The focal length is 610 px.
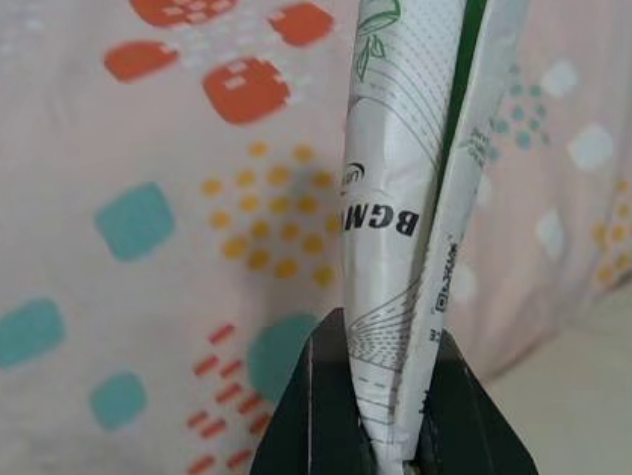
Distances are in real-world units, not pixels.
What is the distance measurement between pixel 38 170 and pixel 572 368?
26.1 centimetres

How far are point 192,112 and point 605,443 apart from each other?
23.8 cm

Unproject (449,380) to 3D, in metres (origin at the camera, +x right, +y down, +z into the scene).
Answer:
(0.017, 0.019, 0.078)

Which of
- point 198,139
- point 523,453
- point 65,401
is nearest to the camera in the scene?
point 523,453

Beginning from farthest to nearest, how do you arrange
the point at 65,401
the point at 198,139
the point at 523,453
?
the point at 198,139
the point at 65,401
the point at 523,453

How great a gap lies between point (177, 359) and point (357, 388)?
0.469 feet

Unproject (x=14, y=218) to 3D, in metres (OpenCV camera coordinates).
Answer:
(-0.105, -0.006, 0.212)

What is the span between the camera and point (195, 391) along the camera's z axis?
20.4 centimetres

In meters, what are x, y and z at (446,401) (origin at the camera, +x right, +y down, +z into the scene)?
(0.016, 0.020, 0.074)

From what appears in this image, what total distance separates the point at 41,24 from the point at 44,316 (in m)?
0.136

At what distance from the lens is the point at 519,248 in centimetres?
26.6

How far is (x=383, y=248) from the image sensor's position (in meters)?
0.074

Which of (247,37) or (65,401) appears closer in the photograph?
(65,401)

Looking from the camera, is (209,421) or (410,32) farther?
(209,421)

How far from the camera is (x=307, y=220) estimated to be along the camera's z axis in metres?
0.234

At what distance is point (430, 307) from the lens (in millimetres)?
73

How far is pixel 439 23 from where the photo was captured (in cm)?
8.0

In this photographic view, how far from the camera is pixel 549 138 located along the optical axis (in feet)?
0.950

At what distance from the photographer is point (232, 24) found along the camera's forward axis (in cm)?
27.8

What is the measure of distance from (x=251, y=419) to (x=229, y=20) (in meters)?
0.177

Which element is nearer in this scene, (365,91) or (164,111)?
(365,91)

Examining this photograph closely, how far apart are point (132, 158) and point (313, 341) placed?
16.7 centimetres

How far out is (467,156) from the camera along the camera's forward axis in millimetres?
78
